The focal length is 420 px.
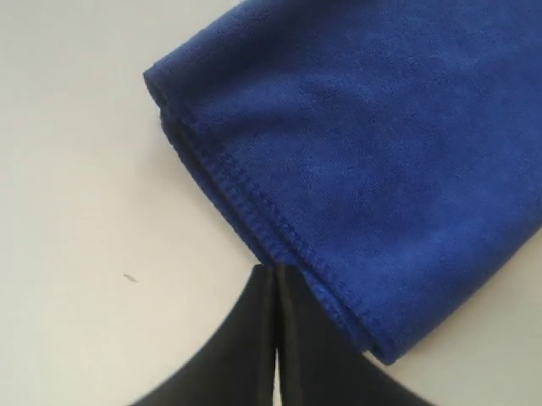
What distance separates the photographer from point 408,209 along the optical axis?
0.654 feet

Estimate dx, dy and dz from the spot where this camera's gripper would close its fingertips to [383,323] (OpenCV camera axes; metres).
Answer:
(0.047, 0.027, 0.059)

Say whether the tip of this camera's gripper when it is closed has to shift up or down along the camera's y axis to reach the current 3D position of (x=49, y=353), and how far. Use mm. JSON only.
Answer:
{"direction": "down", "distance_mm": 45}

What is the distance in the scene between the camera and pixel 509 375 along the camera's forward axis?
0.665 ft

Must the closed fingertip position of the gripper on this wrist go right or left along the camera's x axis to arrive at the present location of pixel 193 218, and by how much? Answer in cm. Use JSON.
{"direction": "left", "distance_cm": 3.9}

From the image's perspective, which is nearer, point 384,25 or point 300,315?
point 300,315

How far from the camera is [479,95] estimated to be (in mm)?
213

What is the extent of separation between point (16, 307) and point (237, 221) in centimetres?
10.8

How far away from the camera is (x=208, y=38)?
186 mm

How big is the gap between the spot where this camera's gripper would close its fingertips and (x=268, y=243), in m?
0.075

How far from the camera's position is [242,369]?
68mm

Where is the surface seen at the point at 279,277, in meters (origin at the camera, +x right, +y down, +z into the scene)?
(0.003, 0.023, 0.105)

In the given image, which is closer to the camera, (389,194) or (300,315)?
(300,315)

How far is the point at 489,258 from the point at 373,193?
0.193ft

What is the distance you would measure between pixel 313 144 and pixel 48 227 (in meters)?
0.133

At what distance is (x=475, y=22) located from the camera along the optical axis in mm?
221

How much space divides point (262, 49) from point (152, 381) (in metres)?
0.161

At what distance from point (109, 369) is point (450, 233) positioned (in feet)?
0.550

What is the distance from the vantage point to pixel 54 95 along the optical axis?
0.209m

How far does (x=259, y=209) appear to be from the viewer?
0.657 feet

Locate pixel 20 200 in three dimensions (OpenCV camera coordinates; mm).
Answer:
(-118, 7, 200)

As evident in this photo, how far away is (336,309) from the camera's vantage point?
0.186m

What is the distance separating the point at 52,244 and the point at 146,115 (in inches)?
2.99

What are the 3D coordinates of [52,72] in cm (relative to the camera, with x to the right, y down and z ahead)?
(-10.9, -5.6, 21.1)
